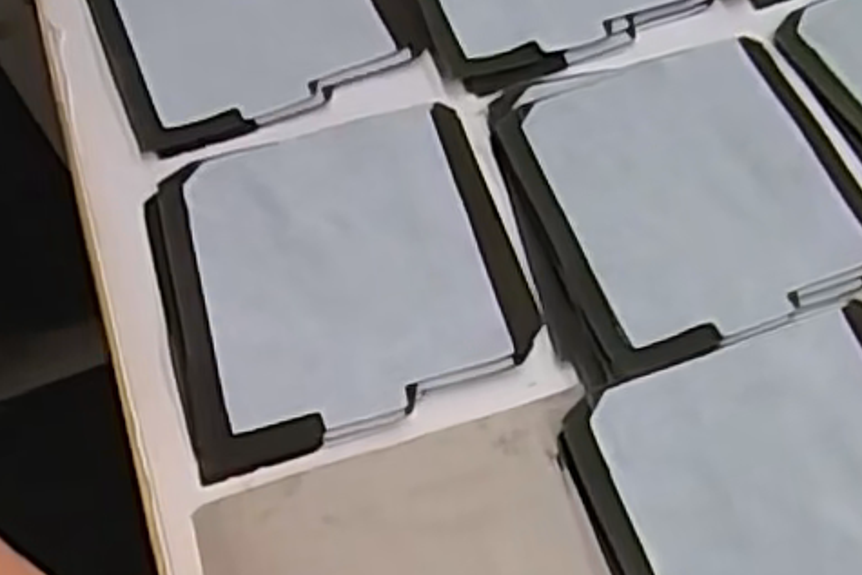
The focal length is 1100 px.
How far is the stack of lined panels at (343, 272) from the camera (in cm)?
43.3
